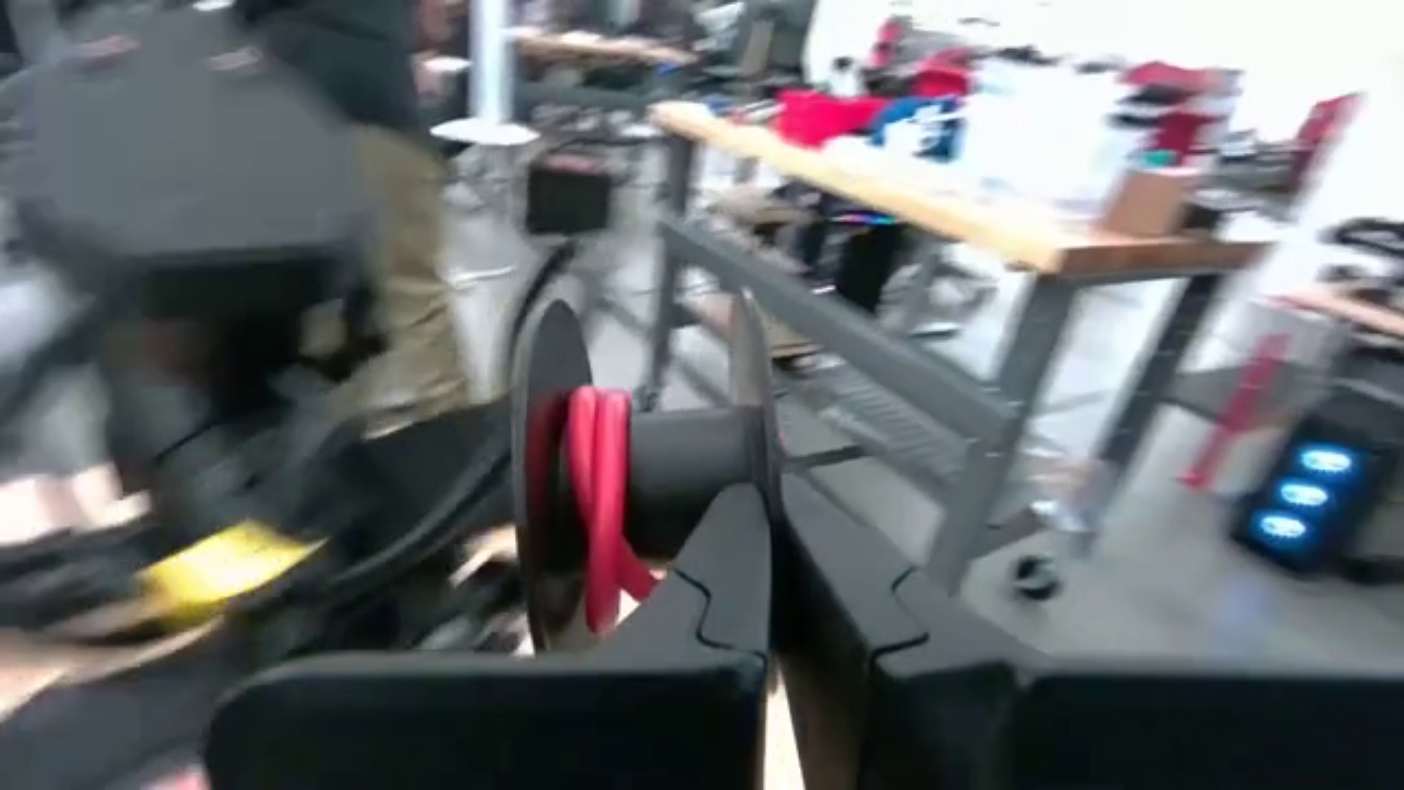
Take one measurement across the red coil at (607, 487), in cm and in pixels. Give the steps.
True span ≈ 3.6 cm
Edges: (596, 390), (620, 599)
Apparent span = √((620 - 596)² + (599 - 390)²) = 210 px
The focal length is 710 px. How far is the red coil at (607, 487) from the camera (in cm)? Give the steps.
Depth = focal length · true span / apparent span = 710 · 3.6 / 210 = 12.2 cm
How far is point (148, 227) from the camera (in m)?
0.143
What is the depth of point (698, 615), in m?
0.064
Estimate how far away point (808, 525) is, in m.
0.085
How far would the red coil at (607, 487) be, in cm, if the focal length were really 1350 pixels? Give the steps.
Depth = focal length · true span / apparent span = 1350 · 3.6 / 210 = 23.1 cm
